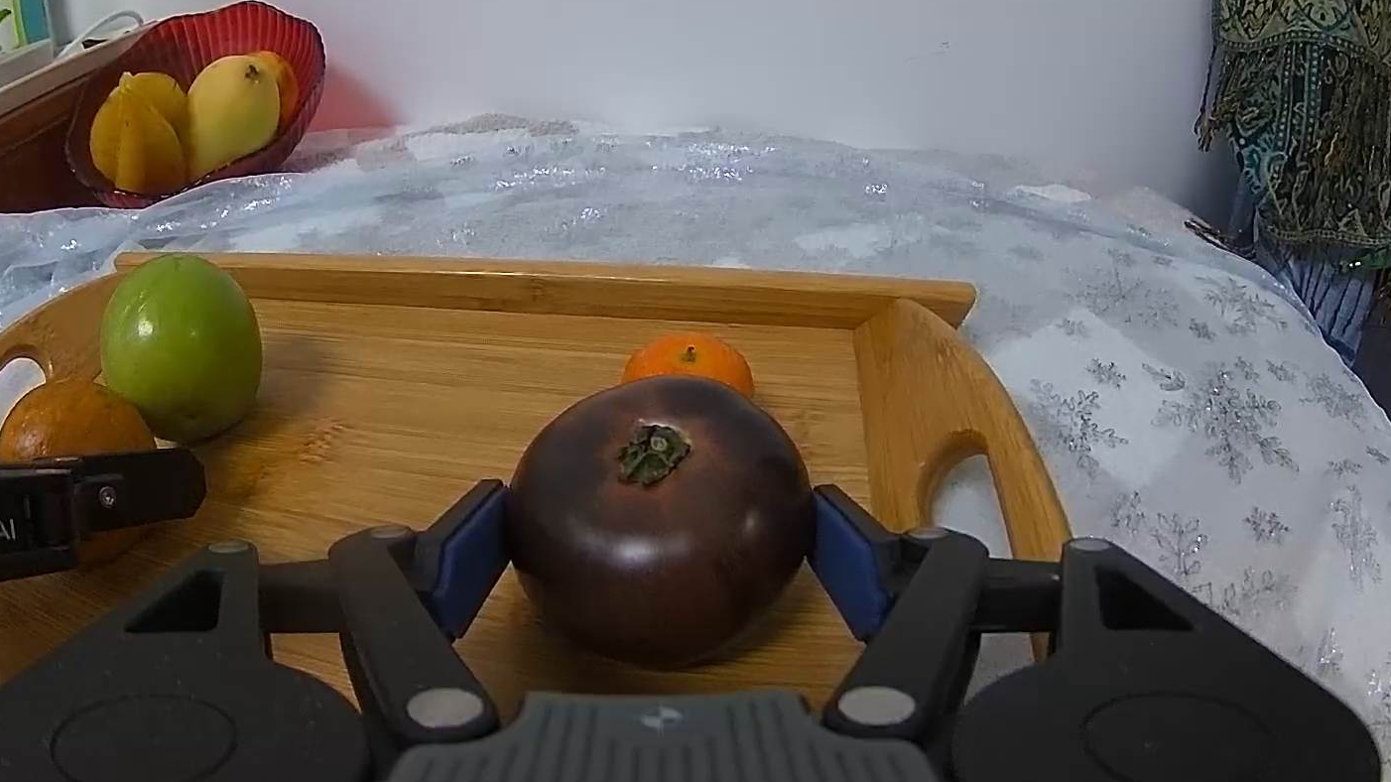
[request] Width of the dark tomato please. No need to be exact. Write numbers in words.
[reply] two inches
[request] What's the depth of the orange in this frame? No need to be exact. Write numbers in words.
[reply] six inches
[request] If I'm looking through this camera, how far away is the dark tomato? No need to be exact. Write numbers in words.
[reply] five inches
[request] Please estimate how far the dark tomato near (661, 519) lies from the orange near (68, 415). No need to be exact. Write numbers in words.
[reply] six inches
